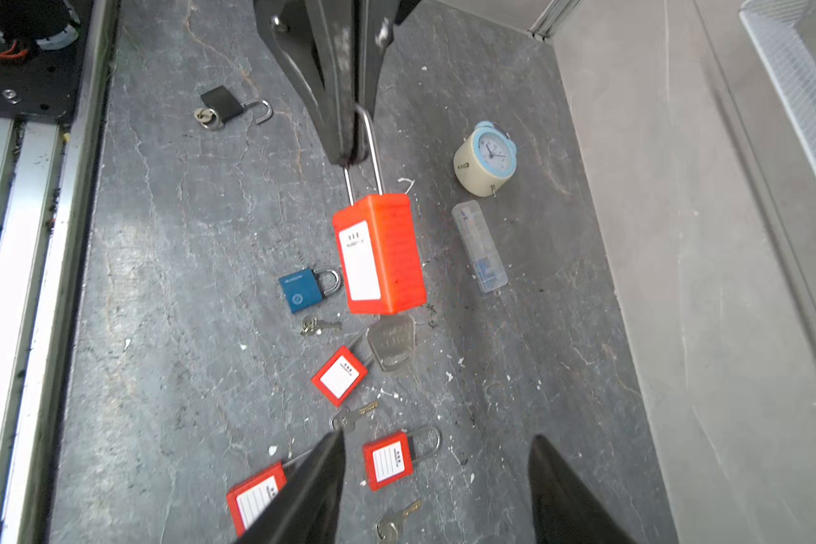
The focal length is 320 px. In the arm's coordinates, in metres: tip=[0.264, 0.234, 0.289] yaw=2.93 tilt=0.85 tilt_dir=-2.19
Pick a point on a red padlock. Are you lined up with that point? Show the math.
Red padlock: at (375, 228)
Spot straight below the gripper: (323, 393)
Gap right in the picture ≈ -0.014 m (as if seen from straight overhead; perspective puts the point's pixel right of the landing spot)
Gap up in the picture ≈ 0.071 m
Picture right, in the arm's axes = (cos(yaw), sin(yaw)) = (cos(2.93), sin(2.93)) = (-0.978, 0.210)
Picture up, in the arm's axes = (-sin(yaw), cos(yaw)) = (-0.210, -0.978)
Move = gap right × picture right + gap up × picture up = -0.014 × (-0.978, 0.210) + 0.071 × (-0.210, -0.978) = (-0.001, -0.072) m
Goal = tip + move = (0.264, 0.234) + (-0.001, -0.072) = (0.263, 0.162) m
Length of the move = √((-0.001)² + (-0.072)²) = 0.072 m
Lined up (within 0.02 m)? 0.072 ≥ 0.02, so no
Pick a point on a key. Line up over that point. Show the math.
Key: at (344, 421)
Spot straight below the gripper: (323, 393)
Gap right in the picture ≈ 0.026 m
Gap up in the picture ≈ -0.028 m
Picture right, in the arm's axes = (cos(yaw), sin(yaw)) = (cos(2.93), sin(2.93)) = (-0.978, 0.210)
Picture up, in the arm's axes = (-sin(yaw), cos(yaw)) = (-0.210, -0.978)
Move = gap right × picture right + gap up × picture up = 0.026 × (-0.978, 0.210) + (-0.028) × (-0.210, -0.978) = (-0.020, 0.033) m
Goal = tip + move = (0.264, 0.234) + (-0.020, 0.033) = (0.244, 0.267) m
Length of the move = √((-0.020)² + 0.033²) = 0.039 m
Lined up to begin with (within 0.02 m)? 0.039 ≥ 0.02, so no
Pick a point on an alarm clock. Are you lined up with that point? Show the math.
Alarm clock: at (486, 153)
Spot straight below the gripper: (323, 393)
Gap right in the picture ≈ 0.197 m
Gap up in the picture ≈ 0.303 m
Picture right, in the arm's axes = (cos(yaw), sin(yaw)) = (cos(2.93), sin(2.93)) = (-0.978, 0.210)
Picture up, in the arm's axes = (-sin(yaw), cos(yaw)) = (-0.210, -0.978)
Move = gap right × picture right + gap up × picture up = 0.197 × (-0.978, 0.210) + 0.303 × (-0.210, -0.978) = (-0.256, -0.255) m
Goal = tip + move = (0.264, 0.234) + (-0.256, -0.255) = (0.008, -0.021) m
Length of the move = √((-0.256)² + (-0.255)²) = 0.361 m
Lined up (within 0.02 m)? 0.361 ≥ 0.02, so no
